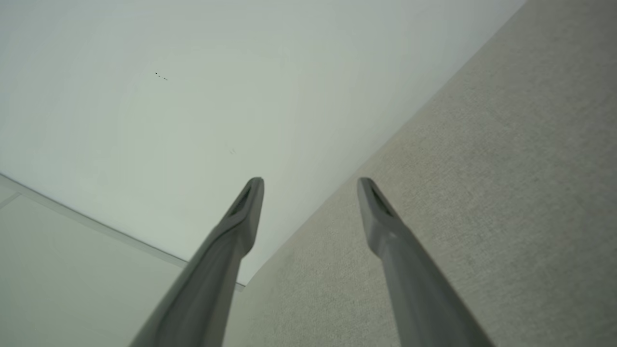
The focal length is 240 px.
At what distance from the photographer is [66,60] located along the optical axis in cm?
60.7

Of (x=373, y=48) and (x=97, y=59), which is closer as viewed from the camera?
(x=373, y=48)

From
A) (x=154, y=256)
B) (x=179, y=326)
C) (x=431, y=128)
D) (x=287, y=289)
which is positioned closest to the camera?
(x=179, y=326)

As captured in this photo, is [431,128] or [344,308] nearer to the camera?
[344,308]

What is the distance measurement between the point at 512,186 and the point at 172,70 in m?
0.720

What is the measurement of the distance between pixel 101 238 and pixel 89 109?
570mm

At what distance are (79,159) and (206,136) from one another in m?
0.519

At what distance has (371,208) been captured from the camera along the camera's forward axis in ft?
0.278

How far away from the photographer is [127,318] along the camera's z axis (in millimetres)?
818

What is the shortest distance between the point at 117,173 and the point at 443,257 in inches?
39.43

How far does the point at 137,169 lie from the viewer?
0.794 metres

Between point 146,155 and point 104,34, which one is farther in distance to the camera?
point 146,155

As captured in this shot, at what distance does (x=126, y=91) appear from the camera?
2.119 feet

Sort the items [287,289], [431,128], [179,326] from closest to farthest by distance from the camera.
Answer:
[179,326]
[431,128]
[287,289]

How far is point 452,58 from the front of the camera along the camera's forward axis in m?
0.515

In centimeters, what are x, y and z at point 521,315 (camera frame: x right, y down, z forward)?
(13.9, 9.5, 14.3)

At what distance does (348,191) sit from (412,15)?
0.392 meters

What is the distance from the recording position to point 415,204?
275 millimetres

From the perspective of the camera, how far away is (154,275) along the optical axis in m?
0.956

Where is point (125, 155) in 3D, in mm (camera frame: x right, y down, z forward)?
(-607, -49, 765)

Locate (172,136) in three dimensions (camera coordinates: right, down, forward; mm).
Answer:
(-410, -104, 708)

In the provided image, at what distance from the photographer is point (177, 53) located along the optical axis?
57.9cm

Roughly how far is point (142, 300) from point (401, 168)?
1.071 m
